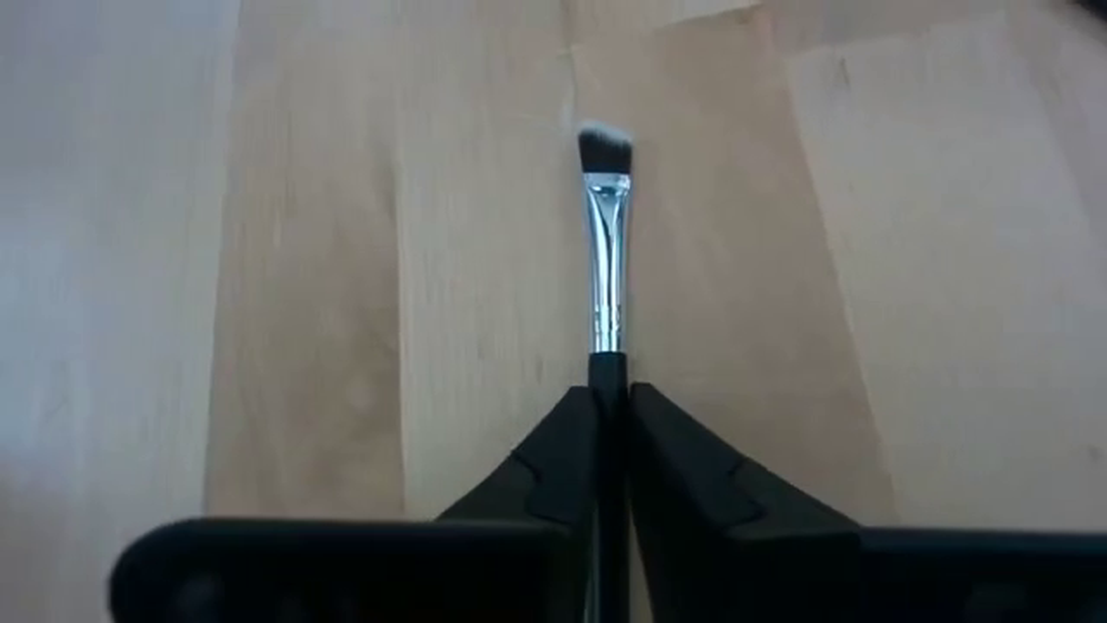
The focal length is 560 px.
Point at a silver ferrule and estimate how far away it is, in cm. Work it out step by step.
Pixel: (606, 184)
Opposite edges: (607, 173), (607, 352)
Span in pixels = 352 − 173 = 179 px
Actual span ≈ 4.1 cm
Depth = focal length × actual span / span in pixels = 560 × 4.1 / 179 = 12.8 cm
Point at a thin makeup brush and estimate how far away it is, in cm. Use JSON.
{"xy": [601, 141], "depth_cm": 13.2}
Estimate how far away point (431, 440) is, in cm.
12.2
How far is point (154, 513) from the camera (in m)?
0.128
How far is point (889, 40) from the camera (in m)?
0.131
